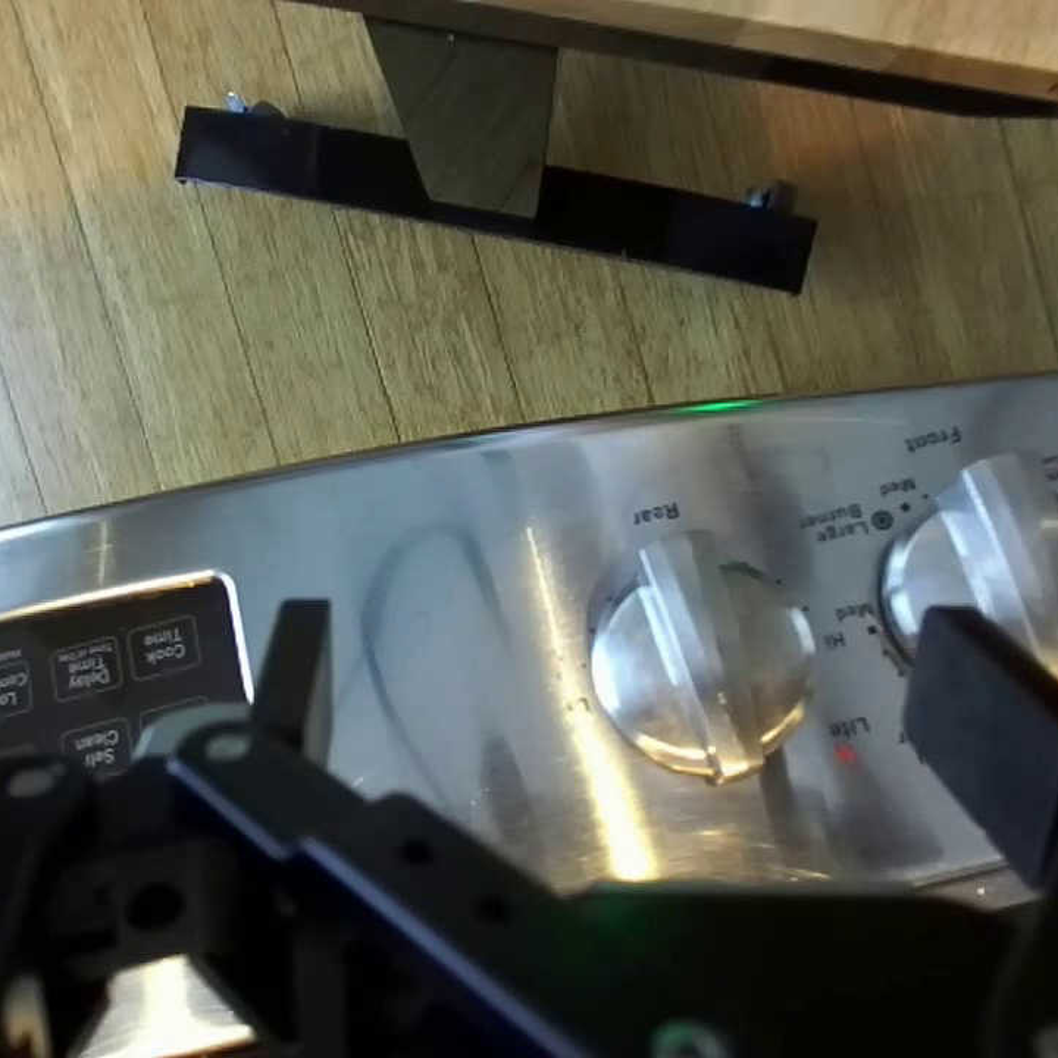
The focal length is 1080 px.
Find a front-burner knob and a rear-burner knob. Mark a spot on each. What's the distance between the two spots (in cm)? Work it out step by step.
Front-burner knob: pixel (1004, 567), depth ≈ 24.2 cm
Rear-burner knob: pixel (700, 653), depth ≈ 24.2 cm
Offset across the image ≈ 7.1 cm
Depth offset = 24.2 − 24.2 = 0.0 cm
Straight-line distance = √(offset across the image² + depth offset²) = √(7.1² + 0.0²) = 7.1 cm
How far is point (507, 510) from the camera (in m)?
0.28
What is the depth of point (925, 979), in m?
0.09
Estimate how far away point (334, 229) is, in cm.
121.9
